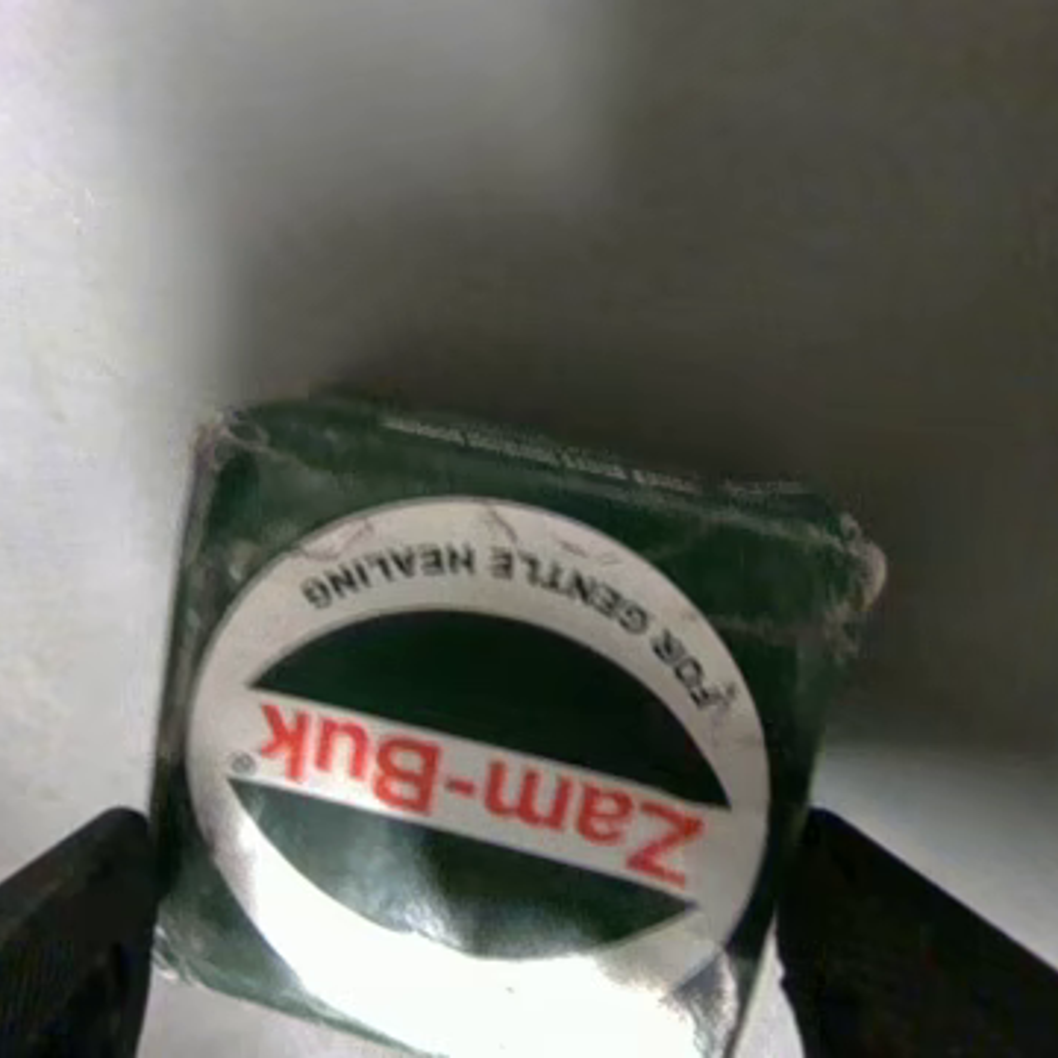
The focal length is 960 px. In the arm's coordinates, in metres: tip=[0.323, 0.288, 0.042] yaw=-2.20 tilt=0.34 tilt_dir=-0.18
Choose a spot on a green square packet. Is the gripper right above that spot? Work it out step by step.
Green square packet: at (512, 648)
Spot straight below the gripper: (447, 867)
Gap right in the picture ≈ 0.007 m
Gap up in the picture ≈ 0.025 m
Picture right, in the arm's axes = (cos(yaw), sin(yaw)) = (cos(-2.20), sin(-2.20)) = (-0.589, -0.808)
Picture up, in the arm's axes = (-sin(yaw), cos(yaw)) = (0.808, -0.589)
Move = gap right × picture right + gap up × picture up = 0.007 × (-0.589, -0.808) + 0.025 × (0.808, -0.589) = (0.016, -0.020) m
Target = tip + move = (0.323, 0.288) + (0.016, -0.020) = (0.339, 0.268) m
Distance to move = √(0.016² + (-0.020)²) = 0.026 m
Lined up (within 0.02 m)? 0.026 ≥ 0.02, so no
